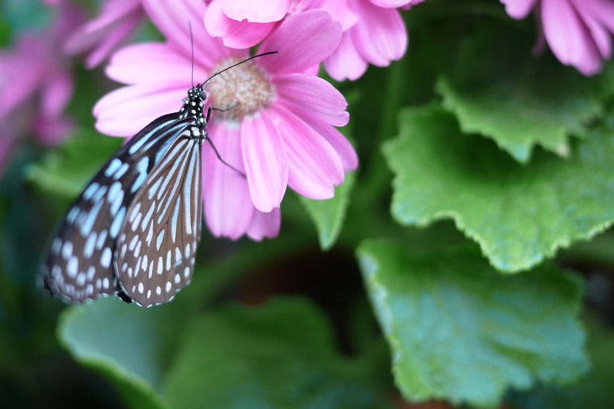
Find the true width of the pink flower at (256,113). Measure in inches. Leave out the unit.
1.8

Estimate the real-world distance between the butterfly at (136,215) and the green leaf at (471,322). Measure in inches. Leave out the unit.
3.1

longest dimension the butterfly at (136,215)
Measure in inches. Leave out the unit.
2.4

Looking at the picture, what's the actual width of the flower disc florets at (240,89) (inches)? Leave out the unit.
0.5

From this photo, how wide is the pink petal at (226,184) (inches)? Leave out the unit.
0.3

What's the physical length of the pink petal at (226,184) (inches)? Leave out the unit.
0.9

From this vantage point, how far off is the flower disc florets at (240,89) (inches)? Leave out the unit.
6.8

